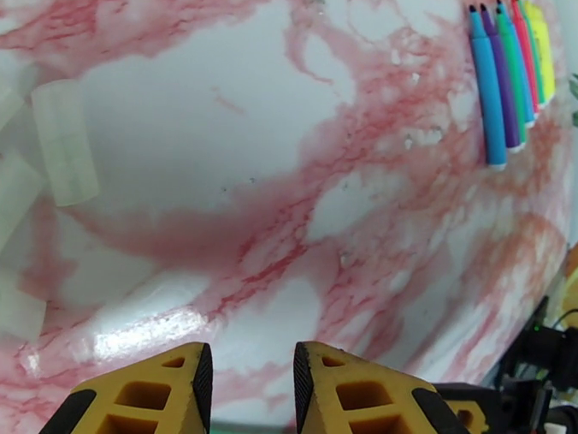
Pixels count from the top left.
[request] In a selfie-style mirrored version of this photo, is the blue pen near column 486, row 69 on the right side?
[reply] No
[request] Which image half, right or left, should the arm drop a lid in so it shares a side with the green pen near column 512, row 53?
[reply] Right
